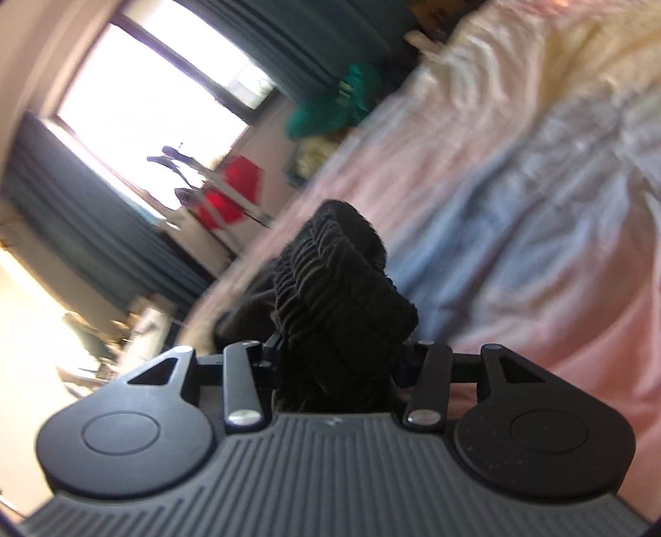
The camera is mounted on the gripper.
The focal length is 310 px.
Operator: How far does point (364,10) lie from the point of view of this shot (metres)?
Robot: 1.263
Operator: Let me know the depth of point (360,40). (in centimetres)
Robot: 136.7
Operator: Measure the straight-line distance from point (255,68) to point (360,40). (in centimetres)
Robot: 66.9
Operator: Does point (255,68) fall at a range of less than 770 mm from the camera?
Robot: No
